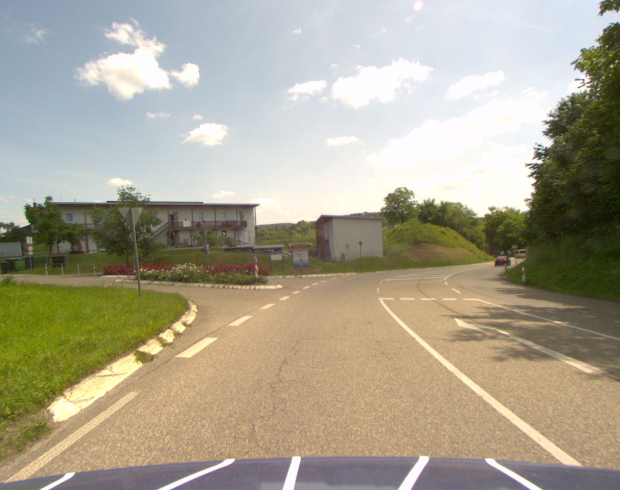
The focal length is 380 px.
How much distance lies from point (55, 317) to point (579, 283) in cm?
2096

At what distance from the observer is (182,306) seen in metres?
11.1

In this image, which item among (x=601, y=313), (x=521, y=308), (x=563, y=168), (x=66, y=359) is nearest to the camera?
(x=66, y=359)

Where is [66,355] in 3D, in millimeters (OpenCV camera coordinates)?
(-3698, 1673, 5478)

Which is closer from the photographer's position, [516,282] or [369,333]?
[369,333]

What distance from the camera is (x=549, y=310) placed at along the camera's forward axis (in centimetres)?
1186

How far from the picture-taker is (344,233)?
5270 centimetres

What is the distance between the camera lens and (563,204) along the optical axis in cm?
2384

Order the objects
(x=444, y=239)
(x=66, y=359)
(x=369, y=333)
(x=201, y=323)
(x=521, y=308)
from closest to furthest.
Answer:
(x=66, y=359), (x=369, y=333), (x=201, y=323), (x=521, y=308), (x=444, y=239)

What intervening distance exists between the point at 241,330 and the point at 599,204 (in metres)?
20.2

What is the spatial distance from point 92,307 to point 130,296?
9.59 ft

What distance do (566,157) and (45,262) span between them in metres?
46.2

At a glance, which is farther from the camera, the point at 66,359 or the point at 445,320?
the point at 445,320

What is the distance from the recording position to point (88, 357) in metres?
5.37

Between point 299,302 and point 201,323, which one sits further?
point 299,302

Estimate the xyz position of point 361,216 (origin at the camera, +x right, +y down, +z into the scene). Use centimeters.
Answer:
(685, -371, 5225)

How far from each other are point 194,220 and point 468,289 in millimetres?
47038

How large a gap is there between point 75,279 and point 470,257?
65305 mm

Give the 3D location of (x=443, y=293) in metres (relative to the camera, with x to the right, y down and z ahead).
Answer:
(6.40, 2.38, 18.37)

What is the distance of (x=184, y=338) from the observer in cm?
788

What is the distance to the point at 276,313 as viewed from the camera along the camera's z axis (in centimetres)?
1170

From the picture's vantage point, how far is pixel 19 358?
5.74 metres

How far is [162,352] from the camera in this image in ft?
21.5
